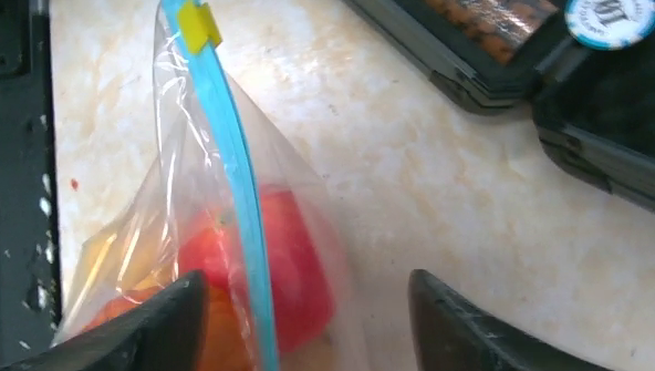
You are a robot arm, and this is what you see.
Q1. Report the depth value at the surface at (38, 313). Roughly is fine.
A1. Roughly 32cm.

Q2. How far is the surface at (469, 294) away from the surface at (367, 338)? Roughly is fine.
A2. Roughly 7cm.

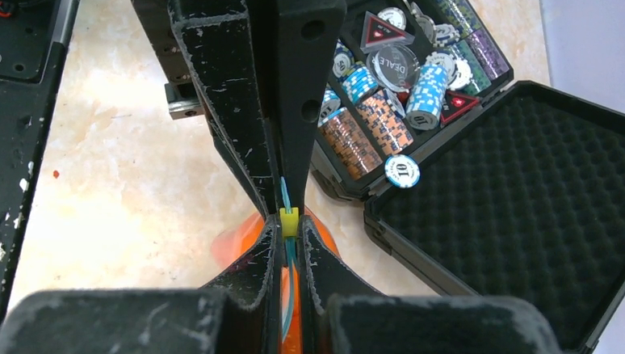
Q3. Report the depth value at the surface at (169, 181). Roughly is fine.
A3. Roughly 35cm.

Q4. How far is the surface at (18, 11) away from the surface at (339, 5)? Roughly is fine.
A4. Roughly 38cm.

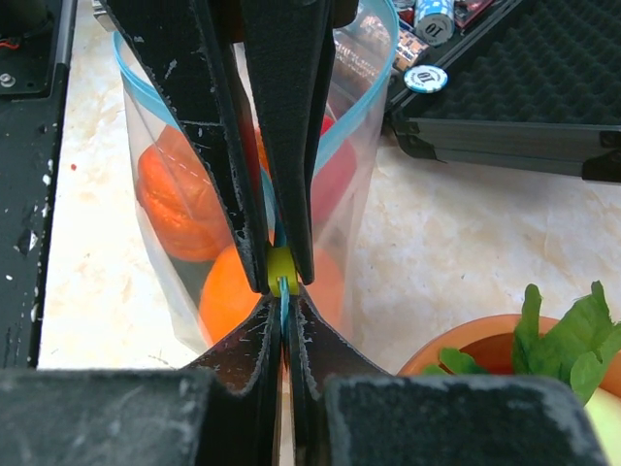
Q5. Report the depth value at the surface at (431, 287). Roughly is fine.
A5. Roughly 38cm.

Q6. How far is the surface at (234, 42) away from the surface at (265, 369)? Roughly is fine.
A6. Roughly 7cm.

